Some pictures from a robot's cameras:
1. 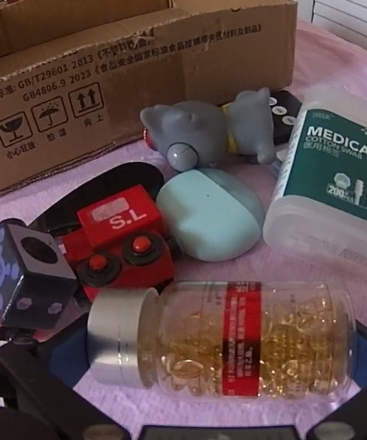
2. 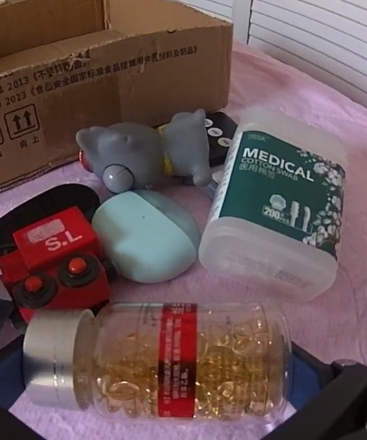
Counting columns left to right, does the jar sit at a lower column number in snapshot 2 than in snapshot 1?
yes

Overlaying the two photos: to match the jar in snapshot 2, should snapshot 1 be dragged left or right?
left

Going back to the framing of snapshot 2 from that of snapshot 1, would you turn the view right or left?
right

